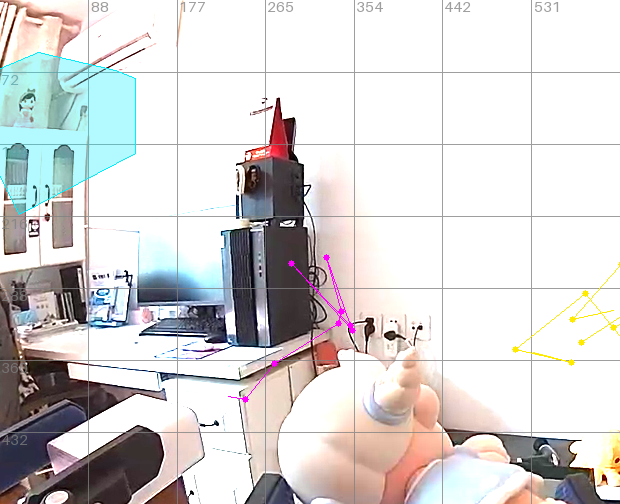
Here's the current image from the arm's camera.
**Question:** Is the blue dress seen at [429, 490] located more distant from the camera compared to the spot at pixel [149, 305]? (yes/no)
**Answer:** no

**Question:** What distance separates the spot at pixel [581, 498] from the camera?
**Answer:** 8 cm

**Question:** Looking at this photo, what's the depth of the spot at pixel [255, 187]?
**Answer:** 153 cm

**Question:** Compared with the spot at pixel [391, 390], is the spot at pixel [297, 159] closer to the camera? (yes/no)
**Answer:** no

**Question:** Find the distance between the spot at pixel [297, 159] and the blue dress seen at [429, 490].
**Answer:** 160 cm

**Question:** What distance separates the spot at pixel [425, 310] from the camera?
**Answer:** 154 cm

